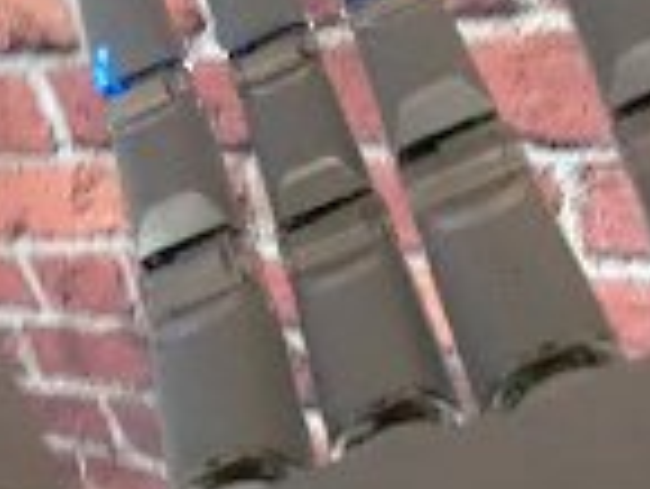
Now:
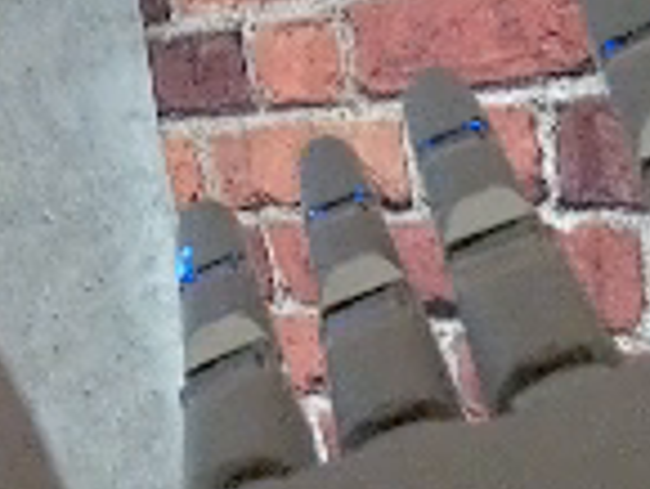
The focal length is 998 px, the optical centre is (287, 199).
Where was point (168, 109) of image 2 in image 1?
out of view
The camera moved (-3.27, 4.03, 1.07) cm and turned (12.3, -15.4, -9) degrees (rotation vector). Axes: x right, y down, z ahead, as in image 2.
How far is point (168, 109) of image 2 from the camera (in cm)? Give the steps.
Match in image 1: out of view, so can't triangulate
Estimated depth ≈ 81.2 cm
